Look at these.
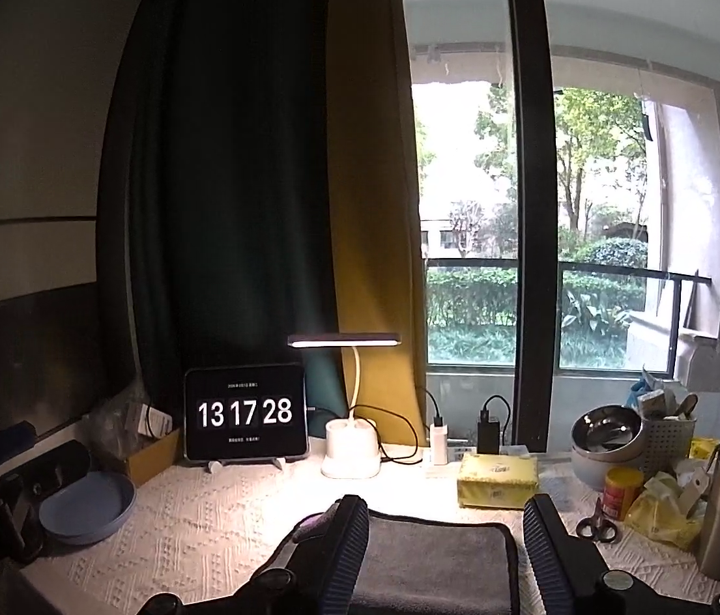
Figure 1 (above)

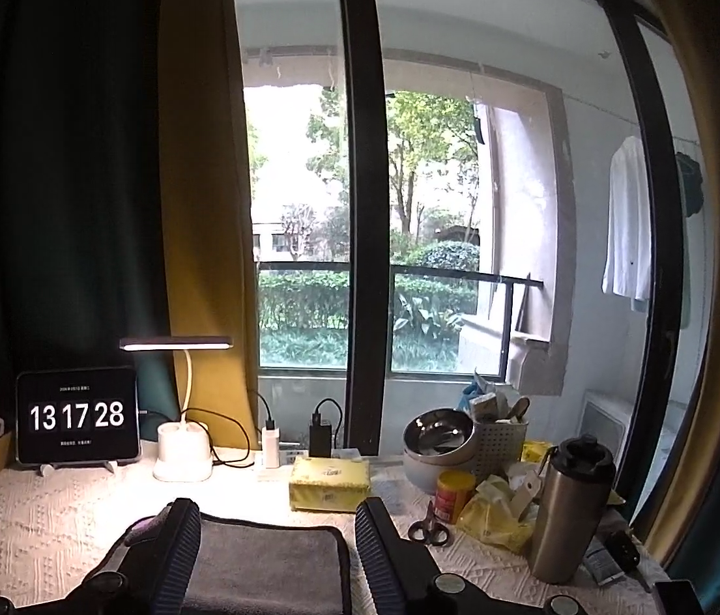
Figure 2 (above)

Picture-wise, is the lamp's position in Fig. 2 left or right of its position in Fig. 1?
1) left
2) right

1)

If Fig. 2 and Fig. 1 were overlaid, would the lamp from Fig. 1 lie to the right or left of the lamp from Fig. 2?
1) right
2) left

1)

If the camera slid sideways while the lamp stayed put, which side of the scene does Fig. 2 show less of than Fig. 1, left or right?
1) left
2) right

1)

